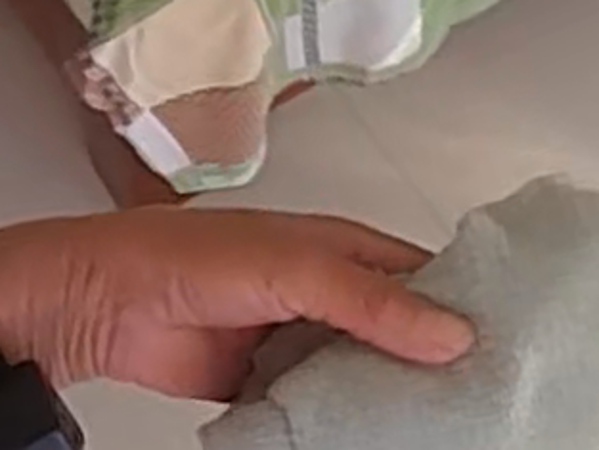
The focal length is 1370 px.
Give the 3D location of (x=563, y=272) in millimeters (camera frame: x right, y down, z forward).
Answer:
(79, 15, 424)

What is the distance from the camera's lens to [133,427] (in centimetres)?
165.9

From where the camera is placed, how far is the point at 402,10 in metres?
1.328

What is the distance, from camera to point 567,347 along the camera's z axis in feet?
1.390

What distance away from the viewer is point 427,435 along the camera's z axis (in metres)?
0.408

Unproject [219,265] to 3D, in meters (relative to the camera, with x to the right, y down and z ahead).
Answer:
(-0.025, 0.012, 0.418)

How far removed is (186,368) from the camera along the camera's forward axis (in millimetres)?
446

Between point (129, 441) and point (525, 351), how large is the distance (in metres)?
1.289

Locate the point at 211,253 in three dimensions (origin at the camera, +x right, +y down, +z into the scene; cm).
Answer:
(-2.7, 0.9, 42.2)

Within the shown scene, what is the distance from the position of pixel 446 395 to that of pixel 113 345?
0.104 m

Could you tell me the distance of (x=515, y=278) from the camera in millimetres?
419

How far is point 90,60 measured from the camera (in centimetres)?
115.3

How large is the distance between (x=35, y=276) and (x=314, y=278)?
3.42 inches

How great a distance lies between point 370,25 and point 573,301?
94.2 cm

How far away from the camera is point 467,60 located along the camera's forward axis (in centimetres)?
216.4

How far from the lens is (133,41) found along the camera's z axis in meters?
1.156

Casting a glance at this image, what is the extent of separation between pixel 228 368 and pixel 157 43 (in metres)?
0.753

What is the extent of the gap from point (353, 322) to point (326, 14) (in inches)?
36.51
